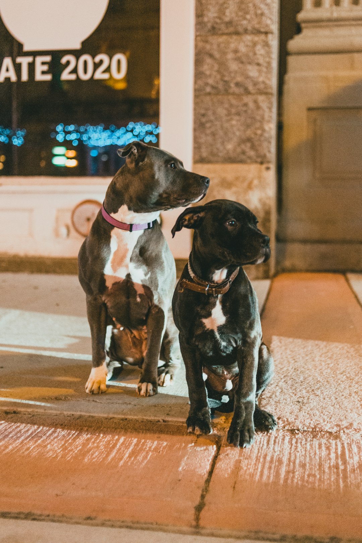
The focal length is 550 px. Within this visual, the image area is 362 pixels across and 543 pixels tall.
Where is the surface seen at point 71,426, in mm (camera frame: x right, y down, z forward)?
(-523, 741, 2643)

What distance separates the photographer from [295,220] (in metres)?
6.56

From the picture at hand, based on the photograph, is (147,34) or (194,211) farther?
(147,34)

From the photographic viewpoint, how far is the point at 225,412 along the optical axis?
2.78m

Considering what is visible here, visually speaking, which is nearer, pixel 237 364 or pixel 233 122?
pixel 237 364

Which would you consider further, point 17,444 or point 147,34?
point 147,34

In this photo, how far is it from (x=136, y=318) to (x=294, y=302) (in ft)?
7.39

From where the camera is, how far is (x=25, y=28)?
647 cm

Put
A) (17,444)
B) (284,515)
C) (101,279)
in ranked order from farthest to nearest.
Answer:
(101,279), (17,444), (284,515)

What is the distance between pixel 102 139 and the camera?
258 inches

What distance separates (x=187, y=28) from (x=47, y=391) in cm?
452

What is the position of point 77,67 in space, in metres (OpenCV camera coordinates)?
(-1.22, -2.39, 6.48)

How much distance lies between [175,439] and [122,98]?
4.87 metres

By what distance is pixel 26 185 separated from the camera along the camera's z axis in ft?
21.9

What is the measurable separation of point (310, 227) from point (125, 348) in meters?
3.74

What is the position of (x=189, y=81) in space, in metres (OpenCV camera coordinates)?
(0.09, -2.10, 6.13)

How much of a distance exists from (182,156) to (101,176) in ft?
3.36

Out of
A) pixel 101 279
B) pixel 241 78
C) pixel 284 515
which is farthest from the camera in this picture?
pixel 241 78

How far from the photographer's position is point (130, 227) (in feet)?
10.0

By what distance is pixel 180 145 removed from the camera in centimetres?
625

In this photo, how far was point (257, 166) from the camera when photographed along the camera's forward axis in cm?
607

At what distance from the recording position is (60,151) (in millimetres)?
6625

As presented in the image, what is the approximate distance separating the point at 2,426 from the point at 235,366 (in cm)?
115
